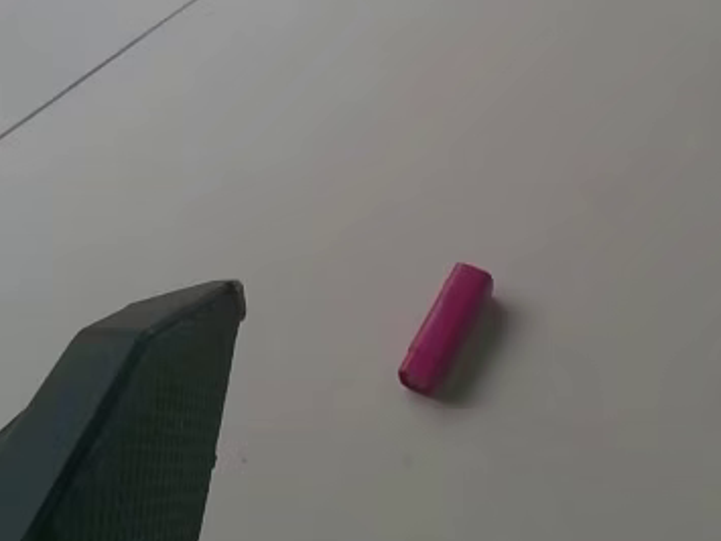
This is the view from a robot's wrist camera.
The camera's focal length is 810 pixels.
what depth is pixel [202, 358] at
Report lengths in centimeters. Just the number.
9.0

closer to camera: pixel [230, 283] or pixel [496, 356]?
pixel [230, 283]

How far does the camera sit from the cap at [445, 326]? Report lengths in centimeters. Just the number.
19.1

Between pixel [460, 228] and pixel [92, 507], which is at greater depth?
pixel [460, 228]

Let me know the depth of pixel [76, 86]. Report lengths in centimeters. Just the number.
28.0

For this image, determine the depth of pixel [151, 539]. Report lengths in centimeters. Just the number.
7.6

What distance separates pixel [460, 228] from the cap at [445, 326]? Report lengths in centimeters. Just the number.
3.4

